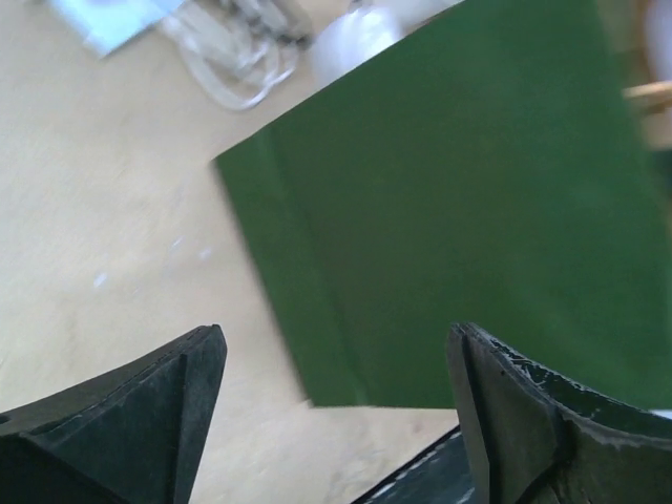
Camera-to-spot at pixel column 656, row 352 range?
The spot at pixel column 656, row 352 sits about 0.189 metres away.
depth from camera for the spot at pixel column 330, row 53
Maybe 0.406 metres.
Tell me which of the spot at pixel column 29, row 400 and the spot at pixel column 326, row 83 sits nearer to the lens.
the spot at pixel column 29, row 400
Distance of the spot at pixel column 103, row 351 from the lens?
Around 0.282 metres.
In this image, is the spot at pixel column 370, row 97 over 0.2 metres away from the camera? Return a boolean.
true
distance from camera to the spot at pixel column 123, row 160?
About 0.307 metres.
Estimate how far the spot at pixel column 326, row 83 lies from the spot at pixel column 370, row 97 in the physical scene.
Straight line: 0.194 metres.
